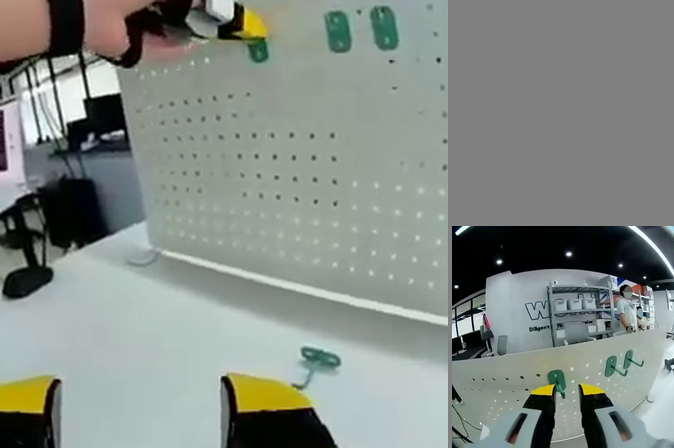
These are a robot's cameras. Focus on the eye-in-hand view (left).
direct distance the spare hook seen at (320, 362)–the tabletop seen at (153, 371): 17.3 cm
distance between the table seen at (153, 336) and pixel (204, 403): 12.9 cm
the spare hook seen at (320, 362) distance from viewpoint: 32.6 cm
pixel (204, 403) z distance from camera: 30.0 cm
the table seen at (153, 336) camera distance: 40.3 cm
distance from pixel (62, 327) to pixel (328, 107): 42.8 cm
